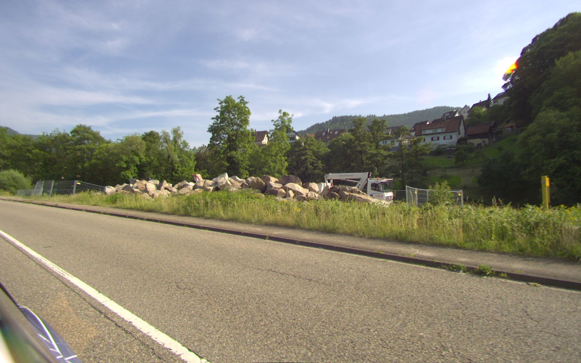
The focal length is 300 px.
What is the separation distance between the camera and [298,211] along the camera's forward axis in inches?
399

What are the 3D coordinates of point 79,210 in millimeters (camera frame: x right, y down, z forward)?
(-12693, 1769, 18547)

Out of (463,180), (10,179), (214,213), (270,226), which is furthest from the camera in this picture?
(463,180)

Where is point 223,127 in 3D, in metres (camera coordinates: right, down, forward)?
(-9.34, -7.73, 45.31)

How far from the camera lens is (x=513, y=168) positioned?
63.3 m

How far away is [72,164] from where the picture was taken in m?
53.6

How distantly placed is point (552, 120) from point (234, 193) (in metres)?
61.6

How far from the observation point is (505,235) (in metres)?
6.30

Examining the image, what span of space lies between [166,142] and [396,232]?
162 feet

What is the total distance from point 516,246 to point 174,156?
4977cm

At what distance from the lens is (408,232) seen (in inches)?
280

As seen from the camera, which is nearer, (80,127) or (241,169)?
(241,169)

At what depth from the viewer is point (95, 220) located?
1376 centimetres

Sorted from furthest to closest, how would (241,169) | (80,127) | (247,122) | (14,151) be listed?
(14,151), (80,127), (241,169), (247,122)

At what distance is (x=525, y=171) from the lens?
2337 inches

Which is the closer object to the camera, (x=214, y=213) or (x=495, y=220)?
(x=495, y=220)

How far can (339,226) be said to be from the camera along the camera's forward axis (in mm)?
8169

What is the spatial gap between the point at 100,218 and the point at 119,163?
36.3 m

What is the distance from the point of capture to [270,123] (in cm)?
3867

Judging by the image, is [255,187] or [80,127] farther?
[80,127]

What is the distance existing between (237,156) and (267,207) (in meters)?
31.8

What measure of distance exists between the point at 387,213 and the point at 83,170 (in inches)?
2531

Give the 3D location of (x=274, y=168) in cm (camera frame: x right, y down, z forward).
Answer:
(-146, -157, 3964)
